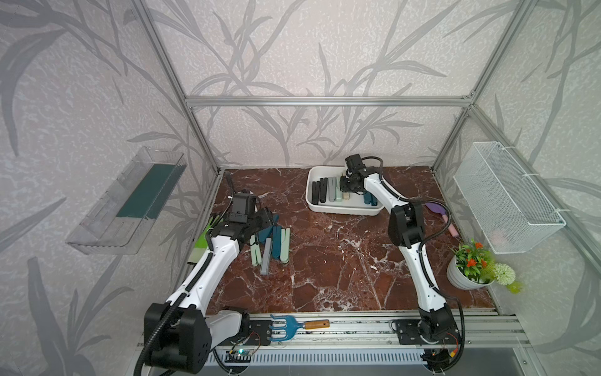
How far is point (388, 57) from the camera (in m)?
0.855
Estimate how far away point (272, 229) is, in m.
0.977
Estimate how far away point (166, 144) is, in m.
0.879
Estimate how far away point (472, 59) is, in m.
0.856
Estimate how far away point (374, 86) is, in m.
0.939
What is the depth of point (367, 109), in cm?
102.2
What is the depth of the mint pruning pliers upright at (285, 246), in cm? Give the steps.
Opposite edges: (285, 229), (285, 263)
True span ≈ 13.8 cm
Span in pixels = 263 - 229 = 34 px
Focal length ≈ 230 px
Distance = focal length × true span / span in pixels = 230 × 13.8 / 34 = 93.4 cm
